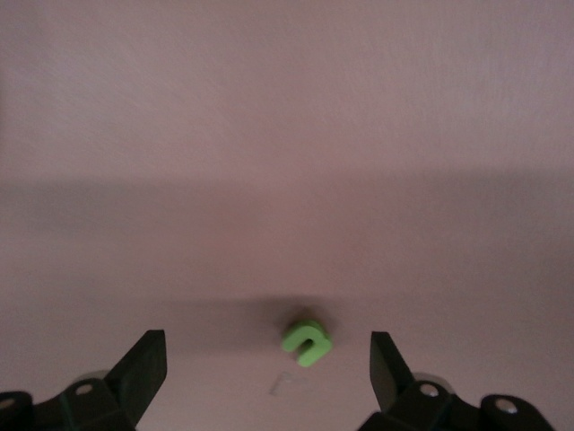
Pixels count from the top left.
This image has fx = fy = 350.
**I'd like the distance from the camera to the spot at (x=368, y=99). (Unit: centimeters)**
Around 17.8 cm.

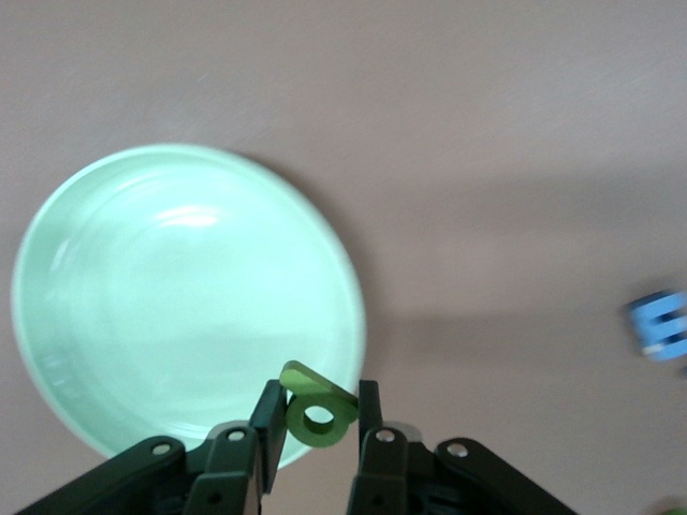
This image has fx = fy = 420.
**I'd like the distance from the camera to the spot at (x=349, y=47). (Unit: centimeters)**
Around 21.8 cm.

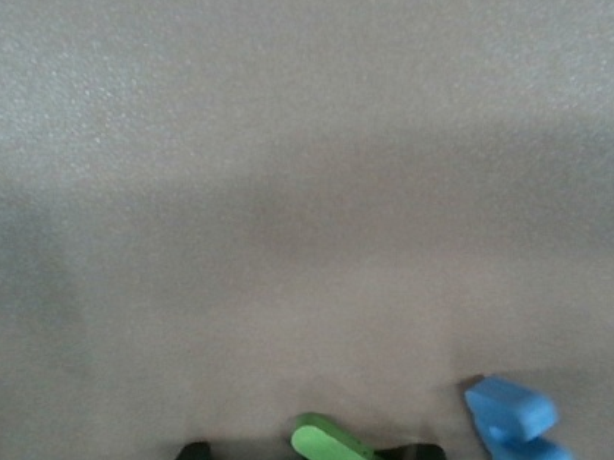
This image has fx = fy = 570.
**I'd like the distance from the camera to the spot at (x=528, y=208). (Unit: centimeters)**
Around 13.4 cm.

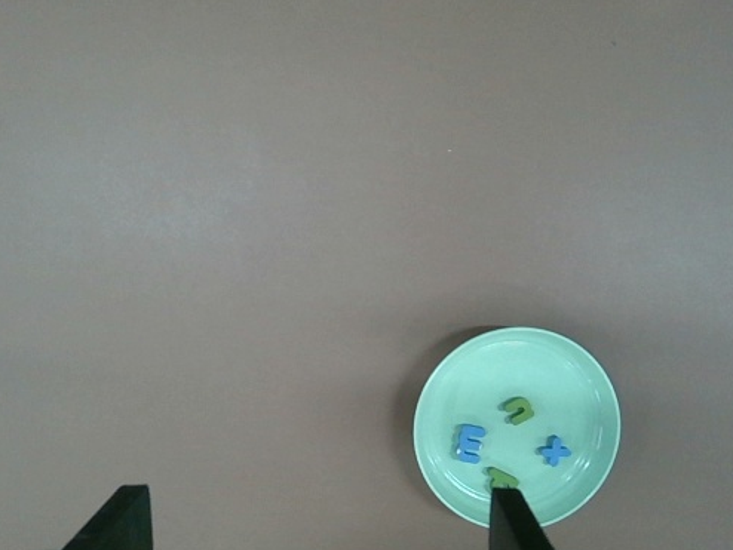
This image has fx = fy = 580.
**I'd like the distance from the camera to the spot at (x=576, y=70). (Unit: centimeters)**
Around 56.7 cm.

